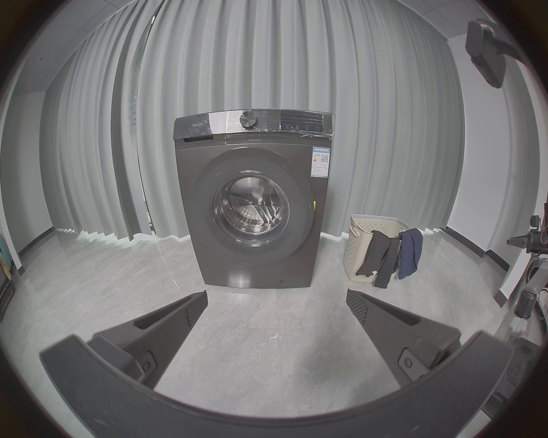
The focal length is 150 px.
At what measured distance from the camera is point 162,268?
852mm

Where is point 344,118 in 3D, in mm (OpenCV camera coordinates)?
(526, -739, 905)

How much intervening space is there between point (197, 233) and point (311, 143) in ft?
1.934

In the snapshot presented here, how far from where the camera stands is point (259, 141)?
1.534 feet

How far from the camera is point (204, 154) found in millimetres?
482

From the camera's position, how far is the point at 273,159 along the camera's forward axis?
46.2 centimetres

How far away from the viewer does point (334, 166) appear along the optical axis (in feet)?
3.556

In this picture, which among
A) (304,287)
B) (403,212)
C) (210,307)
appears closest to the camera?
(210,307)

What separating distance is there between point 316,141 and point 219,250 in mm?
575

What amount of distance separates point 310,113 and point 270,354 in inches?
35.40

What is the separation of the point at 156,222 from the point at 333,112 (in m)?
1.703

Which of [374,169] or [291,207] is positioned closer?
[291,207]

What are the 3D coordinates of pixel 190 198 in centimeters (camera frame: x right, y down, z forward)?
(-33.6, -8.1, 55.1)

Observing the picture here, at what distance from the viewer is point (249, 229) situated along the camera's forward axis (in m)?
0.662

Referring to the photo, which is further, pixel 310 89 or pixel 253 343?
pixel 310 89

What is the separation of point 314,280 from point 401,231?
2.029 feet

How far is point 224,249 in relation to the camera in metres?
0.609

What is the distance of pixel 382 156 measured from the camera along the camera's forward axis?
1.016 metres

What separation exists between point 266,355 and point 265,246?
0.443 metres

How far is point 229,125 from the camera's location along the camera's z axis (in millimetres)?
441

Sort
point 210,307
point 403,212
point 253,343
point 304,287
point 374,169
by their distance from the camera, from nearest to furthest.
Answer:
point 253,343 → point 210,307 → point 304,287 → point 374,169 → point 403,212

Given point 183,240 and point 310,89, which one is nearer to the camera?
point 310,89

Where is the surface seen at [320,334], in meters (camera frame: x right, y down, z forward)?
(0.202, 0.497, 0.523)
